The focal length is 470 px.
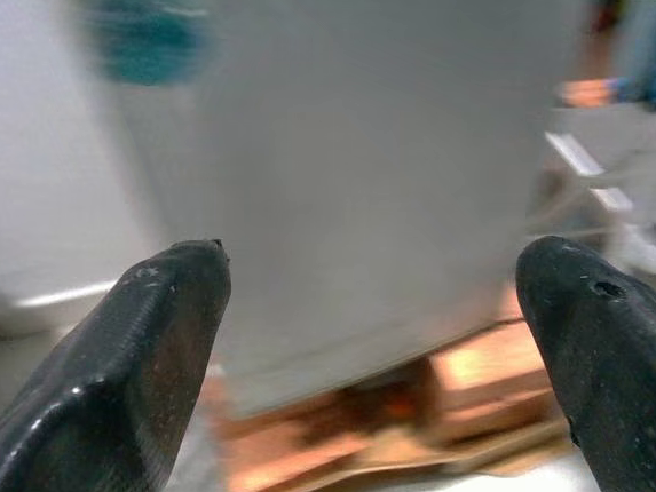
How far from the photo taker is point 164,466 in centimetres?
7.5

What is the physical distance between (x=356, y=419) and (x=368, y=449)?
0.185 ft

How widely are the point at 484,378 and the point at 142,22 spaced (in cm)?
67.4

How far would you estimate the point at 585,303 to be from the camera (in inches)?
2.95

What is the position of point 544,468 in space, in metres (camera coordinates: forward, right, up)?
(0.805, 0.384, -0.395)

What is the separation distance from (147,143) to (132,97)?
36 millimetres

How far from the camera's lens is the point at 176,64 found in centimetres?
32.4

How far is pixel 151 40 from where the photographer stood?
30.9 cm

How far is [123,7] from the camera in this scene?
292 mm

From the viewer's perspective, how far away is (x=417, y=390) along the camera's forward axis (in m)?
0.87

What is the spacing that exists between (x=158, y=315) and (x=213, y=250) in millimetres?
33

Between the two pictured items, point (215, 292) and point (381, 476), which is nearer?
point (215, 292)

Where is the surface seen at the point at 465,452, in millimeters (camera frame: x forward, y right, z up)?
(775, 233, -349)

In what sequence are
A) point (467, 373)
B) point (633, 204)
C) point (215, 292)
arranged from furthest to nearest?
point (467, 373), point (633, 204), point (215, 292)

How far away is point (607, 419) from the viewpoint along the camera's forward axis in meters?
0.07

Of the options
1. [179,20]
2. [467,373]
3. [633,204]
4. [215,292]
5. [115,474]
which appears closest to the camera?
[115,474]

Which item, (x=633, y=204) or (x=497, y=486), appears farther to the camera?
(x=497, y=486)

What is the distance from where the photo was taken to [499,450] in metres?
0.78

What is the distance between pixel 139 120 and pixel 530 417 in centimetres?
76.1

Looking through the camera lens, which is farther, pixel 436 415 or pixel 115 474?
pixel 436 415

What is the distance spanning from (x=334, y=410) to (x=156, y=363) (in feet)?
2.71

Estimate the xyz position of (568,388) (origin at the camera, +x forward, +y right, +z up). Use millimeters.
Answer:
(81, 43, -26)

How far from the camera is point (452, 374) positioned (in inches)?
29.32
